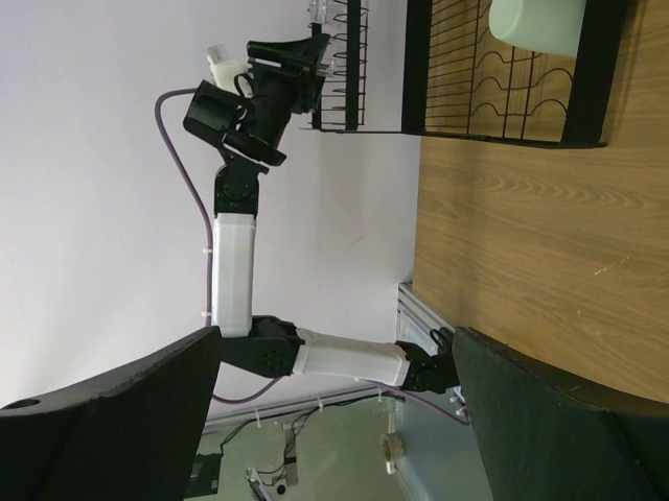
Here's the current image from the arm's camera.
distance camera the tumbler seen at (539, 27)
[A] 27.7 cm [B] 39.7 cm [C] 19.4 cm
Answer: [B] 39.7 cm
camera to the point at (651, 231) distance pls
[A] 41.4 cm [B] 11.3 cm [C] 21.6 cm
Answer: [A] 41.4 cm
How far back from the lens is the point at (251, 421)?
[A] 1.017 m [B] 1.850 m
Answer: [A] 1.017 m
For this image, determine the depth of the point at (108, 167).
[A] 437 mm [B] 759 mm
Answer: [B] 759 mm
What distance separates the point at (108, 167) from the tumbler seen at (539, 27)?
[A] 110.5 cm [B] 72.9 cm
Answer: [B] 72.9 cm
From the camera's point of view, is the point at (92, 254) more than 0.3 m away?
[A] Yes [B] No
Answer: [A] Yes
